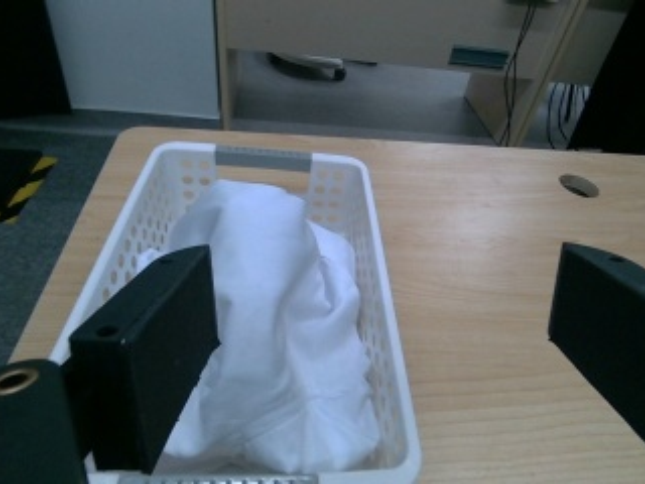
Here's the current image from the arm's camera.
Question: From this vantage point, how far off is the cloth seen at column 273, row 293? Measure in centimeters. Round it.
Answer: 21 centimeters

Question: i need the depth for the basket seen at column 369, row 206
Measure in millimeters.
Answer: 325 millimeters

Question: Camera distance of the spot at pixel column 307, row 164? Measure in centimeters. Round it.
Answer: 37 centimeters

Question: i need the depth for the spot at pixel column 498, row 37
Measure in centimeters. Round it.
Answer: 151 centimeters

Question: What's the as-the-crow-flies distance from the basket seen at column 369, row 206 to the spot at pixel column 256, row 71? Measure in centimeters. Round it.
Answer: 200 centimeters

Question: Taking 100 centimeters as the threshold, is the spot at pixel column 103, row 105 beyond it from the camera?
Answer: yes

